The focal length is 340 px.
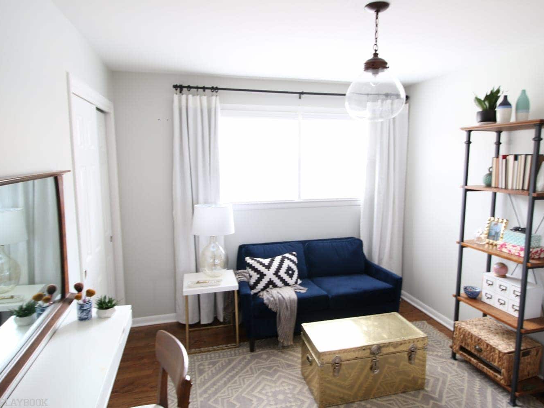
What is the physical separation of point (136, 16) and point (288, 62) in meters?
1.34

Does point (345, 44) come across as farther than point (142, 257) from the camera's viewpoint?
No

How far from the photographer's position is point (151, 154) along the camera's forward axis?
11.1 ft

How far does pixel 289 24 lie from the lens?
2144mm

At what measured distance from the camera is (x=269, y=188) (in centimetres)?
376

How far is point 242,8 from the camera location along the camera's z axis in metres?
1.94

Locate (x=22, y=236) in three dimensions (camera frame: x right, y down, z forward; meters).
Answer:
(-0.98, 0.13, 1.36)

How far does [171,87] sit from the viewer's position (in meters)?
3.38

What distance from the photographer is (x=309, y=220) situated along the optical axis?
12.8ft

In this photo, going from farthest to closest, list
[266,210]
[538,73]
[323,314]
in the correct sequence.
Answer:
1. [266,210]
2. [323,314]
3. [538,73]

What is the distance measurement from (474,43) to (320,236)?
2352mm

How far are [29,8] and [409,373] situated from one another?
10.3ft

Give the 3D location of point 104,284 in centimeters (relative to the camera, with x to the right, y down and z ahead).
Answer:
(-145, 70, 300)

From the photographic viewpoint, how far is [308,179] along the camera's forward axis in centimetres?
386

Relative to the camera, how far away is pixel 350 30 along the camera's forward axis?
222cm

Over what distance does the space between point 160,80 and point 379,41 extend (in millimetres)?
2082

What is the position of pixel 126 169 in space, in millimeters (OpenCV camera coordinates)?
(-1416, -332, 3352)

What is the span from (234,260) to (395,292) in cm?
170

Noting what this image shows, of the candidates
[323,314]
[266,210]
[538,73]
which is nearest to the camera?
[538,73]

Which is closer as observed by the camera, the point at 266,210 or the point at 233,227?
the point at 233,227

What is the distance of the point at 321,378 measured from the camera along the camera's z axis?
2.28 metres

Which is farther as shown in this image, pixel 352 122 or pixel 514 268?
pixel 352 122

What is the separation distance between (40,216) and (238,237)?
2.26 metres
